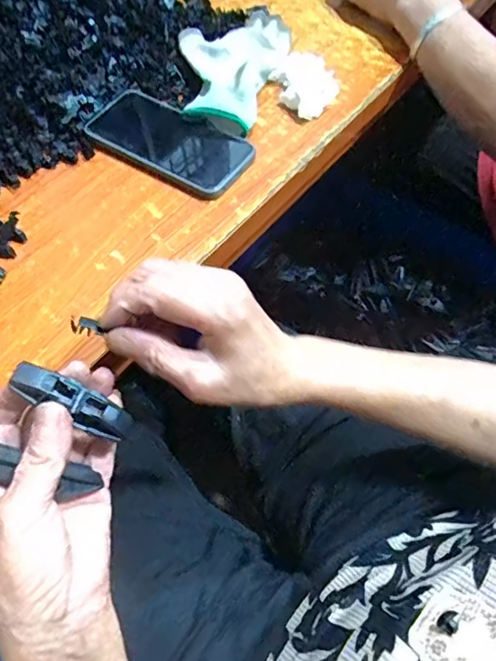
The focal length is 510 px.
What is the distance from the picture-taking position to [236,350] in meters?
0.291

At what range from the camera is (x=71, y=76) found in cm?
53.2

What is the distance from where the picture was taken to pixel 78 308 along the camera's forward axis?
418 mm

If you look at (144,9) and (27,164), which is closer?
(27,164)

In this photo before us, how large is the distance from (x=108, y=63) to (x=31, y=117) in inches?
4.26

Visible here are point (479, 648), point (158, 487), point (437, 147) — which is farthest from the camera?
point (437, 147)

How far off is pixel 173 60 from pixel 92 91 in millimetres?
104

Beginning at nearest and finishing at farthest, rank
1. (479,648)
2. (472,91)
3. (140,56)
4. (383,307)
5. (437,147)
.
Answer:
(479,648) → (472,91) → (140,56) → (437,147) → (383,307)

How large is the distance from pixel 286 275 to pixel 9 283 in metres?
0.590

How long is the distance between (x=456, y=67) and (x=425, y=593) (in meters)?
0.477

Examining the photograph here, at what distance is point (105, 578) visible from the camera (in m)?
0.290

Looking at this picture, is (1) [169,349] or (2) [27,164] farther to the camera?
(2) [27,164]

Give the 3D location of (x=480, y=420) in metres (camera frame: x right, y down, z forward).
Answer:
(0.155, 0.060, 0.343)

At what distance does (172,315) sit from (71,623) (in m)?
0.170

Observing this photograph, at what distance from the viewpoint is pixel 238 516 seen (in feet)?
1.451

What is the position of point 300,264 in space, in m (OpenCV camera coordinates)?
(0.096, -0.119, 0.930)

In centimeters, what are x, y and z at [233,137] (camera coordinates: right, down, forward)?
(-1.4, -18.8, 50.1)

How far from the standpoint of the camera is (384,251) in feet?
2.908

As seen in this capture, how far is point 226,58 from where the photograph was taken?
1.803 feet

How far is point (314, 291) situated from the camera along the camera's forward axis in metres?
0.943

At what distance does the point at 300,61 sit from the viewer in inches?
21.87

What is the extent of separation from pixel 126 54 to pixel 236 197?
0.782ft

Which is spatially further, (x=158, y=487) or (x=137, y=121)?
(x=137, y=121)
